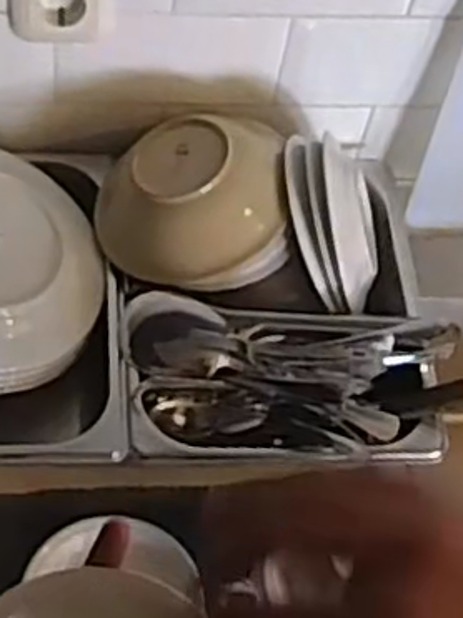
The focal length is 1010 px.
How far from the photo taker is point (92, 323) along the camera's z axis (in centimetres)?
87.1

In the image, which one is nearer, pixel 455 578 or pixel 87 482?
pixel 455 578

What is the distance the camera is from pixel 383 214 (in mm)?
957

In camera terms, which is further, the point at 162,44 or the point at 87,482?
the point at 162,44

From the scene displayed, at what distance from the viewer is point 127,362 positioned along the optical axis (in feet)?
2.773

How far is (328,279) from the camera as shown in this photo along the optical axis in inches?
34.27

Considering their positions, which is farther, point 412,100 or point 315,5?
point 412,100

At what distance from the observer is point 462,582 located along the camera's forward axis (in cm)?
33.7

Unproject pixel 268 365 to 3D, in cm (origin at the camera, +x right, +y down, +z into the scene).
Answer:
(3.1, 4.7, 83.8)

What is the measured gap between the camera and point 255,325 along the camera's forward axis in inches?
34.01

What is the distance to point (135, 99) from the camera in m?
0.937

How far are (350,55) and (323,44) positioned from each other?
0.089 ft

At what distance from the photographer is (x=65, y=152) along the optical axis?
3.227 feet

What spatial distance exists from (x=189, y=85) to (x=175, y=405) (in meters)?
0.287

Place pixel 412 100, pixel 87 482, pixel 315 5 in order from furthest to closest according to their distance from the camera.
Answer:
pixel 412 100 > pixel 315 5 > pixel 87 482

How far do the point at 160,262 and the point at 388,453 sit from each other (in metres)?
0.255

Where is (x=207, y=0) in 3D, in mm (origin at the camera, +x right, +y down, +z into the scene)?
(-21, -250, 861)

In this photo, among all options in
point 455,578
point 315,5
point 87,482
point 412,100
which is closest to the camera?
point 455,578

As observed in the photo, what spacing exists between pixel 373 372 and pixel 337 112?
0.287 meters

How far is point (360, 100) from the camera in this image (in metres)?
0.998

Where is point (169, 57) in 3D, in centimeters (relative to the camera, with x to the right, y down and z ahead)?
(-5.5, -21.4, 89.7)

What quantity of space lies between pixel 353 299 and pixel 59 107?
32.0cm

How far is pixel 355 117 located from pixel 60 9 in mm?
311
